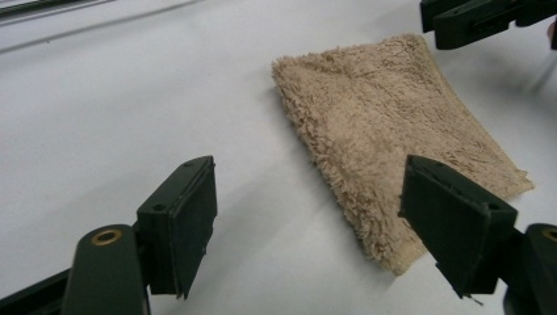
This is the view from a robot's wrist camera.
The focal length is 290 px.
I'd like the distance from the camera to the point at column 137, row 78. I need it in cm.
Looks like 16.3 centimeters.
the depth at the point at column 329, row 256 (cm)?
Maybe 13.8 centimeters.
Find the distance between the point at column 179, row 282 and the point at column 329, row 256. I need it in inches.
Close to 3.4 inches.
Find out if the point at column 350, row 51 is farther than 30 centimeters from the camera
no
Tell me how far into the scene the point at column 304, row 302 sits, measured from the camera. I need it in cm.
It's roughly 12.6 centimeters from the lens.
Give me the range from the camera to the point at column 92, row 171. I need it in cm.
I'd estimate 13.2 centimeters.
